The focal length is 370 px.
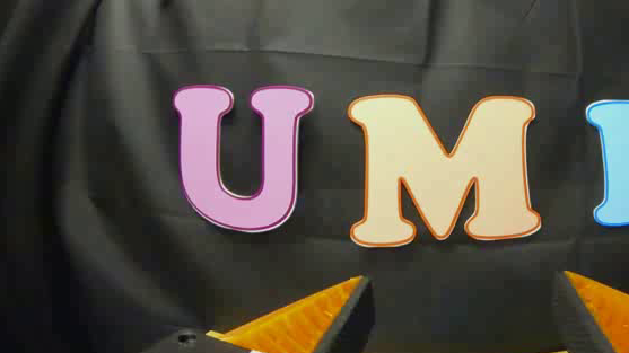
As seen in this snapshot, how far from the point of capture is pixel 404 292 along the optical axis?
607 millimetres

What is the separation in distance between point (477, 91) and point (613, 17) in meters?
0.386

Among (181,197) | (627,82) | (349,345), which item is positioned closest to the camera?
(349,345)

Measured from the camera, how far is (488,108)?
564 millimetres

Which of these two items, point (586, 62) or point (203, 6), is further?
point (203, 6)

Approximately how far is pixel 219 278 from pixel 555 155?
0.705m

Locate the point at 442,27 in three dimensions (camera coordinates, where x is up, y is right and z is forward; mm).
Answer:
(330, 232, 613)

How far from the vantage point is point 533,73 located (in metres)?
0.547

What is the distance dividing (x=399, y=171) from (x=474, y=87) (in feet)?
0.734

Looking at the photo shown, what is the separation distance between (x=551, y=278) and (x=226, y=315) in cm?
65.2

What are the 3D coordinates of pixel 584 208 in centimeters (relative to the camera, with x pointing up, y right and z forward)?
(-8.3, 46.3, 50.7)

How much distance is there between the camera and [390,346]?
62.6cm

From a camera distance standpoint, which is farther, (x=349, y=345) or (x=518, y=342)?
(x=518, y=342)

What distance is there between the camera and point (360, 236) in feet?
2.049

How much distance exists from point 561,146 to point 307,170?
0.463 metres

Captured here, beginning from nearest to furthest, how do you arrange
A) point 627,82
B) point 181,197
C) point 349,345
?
point 349,345, point 627,82, point 181,197

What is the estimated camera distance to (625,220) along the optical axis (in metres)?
0.475

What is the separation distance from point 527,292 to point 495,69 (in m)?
0.483

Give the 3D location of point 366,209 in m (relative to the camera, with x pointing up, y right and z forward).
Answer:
(-0.064, 0.087, 0.621)

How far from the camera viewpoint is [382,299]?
2.033ft

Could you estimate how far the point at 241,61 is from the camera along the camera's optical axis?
0.703m

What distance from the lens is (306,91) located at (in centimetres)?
65.0

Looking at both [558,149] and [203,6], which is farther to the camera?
[203,6]
